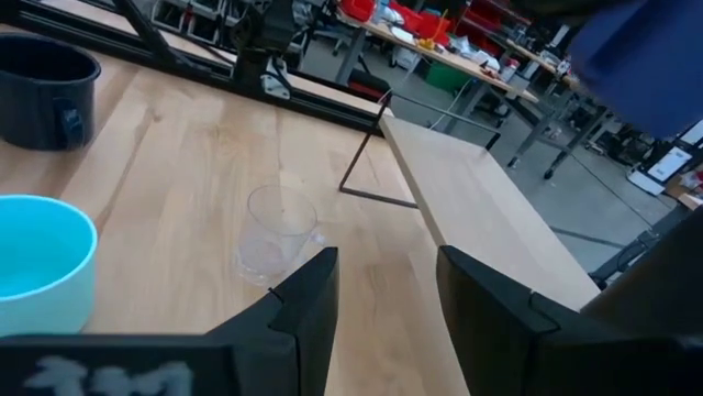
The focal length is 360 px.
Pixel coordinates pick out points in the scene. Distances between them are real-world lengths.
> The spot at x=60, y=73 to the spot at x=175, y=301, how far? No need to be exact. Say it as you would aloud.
twelve inches
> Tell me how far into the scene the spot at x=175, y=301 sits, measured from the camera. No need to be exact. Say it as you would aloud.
thirteen inches
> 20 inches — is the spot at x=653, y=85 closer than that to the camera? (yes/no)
yes
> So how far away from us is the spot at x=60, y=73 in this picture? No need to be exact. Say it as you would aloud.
sixteen inches
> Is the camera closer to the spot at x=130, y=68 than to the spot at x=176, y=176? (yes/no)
no
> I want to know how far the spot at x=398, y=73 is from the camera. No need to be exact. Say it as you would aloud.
one hundred sixty inches
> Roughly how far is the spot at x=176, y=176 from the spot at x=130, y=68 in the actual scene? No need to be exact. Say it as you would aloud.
eleven inches
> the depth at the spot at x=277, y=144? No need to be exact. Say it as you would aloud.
twenty-three inches
